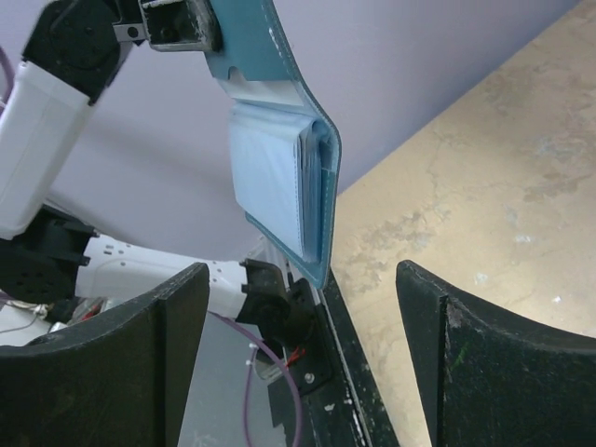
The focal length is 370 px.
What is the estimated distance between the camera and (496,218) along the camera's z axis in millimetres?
482

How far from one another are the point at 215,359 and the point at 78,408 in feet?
2.191

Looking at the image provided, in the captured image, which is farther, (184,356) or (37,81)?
(37,81)

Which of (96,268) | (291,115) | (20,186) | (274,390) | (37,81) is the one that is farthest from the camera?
(274,390)

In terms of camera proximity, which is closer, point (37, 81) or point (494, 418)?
point (494, 418)

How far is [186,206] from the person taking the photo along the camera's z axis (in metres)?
0.741

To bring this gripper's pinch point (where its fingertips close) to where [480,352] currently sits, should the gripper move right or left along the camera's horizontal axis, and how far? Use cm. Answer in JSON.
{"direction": "right", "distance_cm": 3.9}

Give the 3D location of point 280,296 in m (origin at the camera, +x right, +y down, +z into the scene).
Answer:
(-0.032, 0.092, 0.497)

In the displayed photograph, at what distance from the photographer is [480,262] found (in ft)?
1.517

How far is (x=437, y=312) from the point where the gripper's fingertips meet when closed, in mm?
62

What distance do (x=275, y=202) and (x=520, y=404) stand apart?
141 millimetres

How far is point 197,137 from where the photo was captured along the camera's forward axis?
0.665 m

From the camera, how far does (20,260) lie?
1.175 feet

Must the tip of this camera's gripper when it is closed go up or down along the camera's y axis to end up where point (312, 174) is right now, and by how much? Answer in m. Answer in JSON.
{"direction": "up", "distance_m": 0.040}

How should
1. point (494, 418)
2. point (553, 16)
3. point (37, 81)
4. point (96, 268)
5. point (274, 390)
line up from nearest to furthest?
point (494, 418) → point (37, 81) → point (96, 268) → point (274, 390) → point (553, 16)

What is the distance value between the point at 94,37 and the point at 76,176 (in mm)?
476

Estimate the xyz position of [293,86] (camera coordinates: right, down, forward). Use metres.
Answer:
(-0.004, -0.054, 0.138)

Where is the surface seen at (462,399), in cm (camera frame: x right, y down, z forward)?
(3.8, 4.1, 8.6)

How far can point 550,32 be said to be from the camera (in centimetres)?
61.6

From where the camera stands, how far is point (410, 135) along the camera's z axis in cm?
73.6

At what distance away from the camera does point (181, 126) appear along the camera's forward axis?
64.8 cm

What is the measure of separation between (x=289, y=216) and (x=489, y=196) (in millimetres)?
425

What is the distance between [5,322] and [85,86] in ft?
3.743

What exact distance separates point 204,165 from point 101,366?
66.3cm

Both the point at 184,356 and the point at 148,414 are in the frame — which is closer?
the point at 148,414

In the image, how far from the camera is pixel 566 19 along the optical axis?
2.003 ft

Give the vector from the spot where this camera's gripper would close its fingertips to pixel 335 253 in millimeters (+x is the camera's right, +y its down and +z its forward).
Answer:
(57, 29, 502)
